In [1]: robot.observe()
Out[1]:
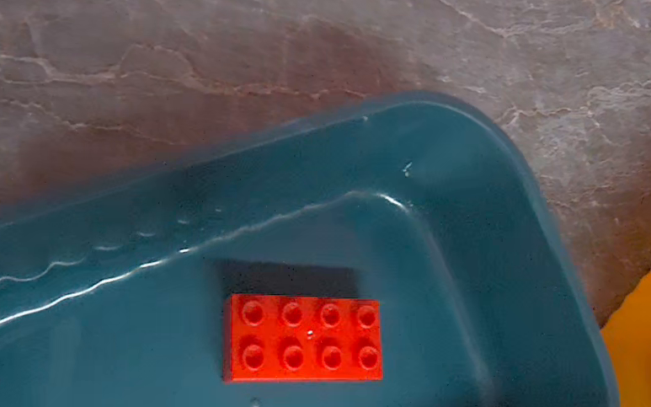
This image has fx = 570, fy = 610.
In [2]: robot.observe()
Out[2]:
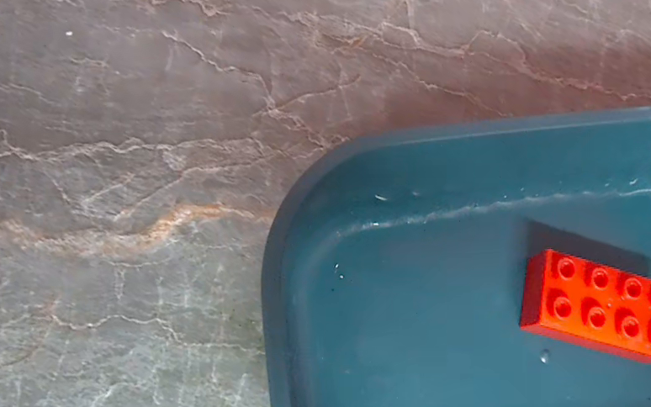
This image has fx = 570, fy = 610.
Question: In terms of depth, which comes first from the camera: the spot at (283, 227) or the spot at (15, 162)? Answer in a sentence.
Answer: Of the spot at (283, 227) and the spot at (15, 162), the one in front from the camera's view is the spot at (283, 227).

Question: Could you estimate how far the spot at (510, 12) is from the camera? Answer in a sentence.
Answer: From the lens, the spot at (510, 12) is about 29.5 cm away.

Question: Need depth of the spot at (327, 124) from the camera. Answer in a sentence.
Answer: From where the picture was taken, the spot at (327, 124) is about 26.5 cm away.

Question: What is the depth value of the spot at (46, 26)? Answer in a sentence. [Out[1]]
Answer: The camera is separated from the spot at (46, 26) by 24.9 cm.

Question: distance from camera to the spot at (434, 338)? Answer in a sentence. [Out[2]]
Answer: The estimated depth of the spot at (434, 338) from the camera is 24.1 cm.

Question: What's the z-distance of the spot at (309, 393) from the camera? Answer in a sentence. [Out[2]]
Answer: Relative to the camera, the spot at (309, 393) sits at a depth of 22.8 cm.

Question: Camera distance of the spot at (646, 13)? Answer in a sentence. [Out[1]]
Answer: Looking through the camera, the spot at (646, 13) is about 39.4 cm away.

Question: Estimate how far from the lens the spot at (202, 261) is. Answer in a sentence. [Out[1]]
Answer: The spot at (202, 261) has a depth from the camera of 23.6 cm.

